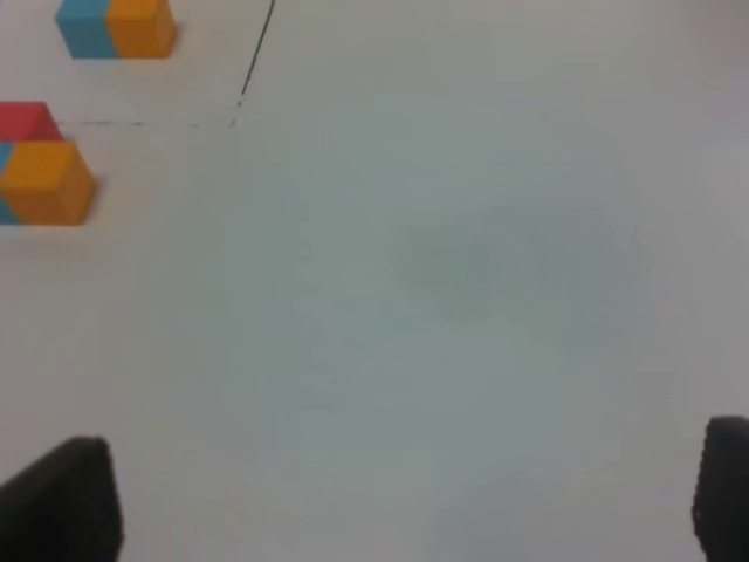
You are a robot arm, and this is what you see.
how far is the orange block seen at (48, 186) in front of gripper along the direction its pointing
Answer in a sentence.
The forward offset of the orange block seen at (48, 186) from the gripper's fingertips along the approach axis is 33.8 centimeters.
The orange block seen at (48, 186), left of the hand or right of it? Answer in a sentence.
Measured against the claw, the orange block seen at (48, 186) lies left.
